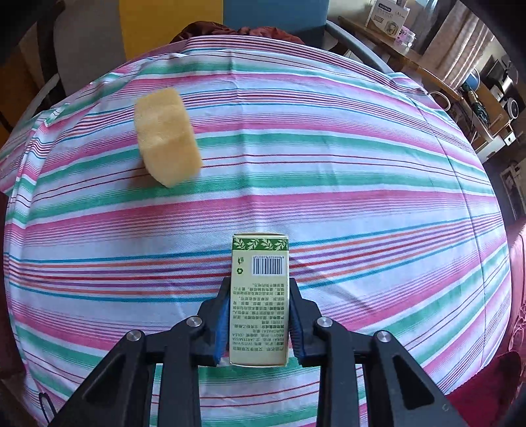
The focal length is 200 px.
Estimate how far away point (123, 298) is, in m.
0.114
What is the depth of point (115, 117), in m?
0.164
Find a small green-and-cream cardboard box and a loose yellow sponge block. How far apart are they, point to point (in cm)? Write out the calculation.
Small green-and-cream cardboard box: at (260, 296), depth ~ 9.6 cm
Loose yellow sponge block: at (166, 136), depth ~ 10.1 cm
Offset across the image ~ 10.3 cm
Depth offset = 10.1 - 9.6 = 0.5 cm
Total distance = sqrt(offset across the image**2 + depth offset**2) = sqrt(10.3**2 + 0.5**2) = 10.3 cm
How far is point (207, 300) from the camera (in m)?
0.094
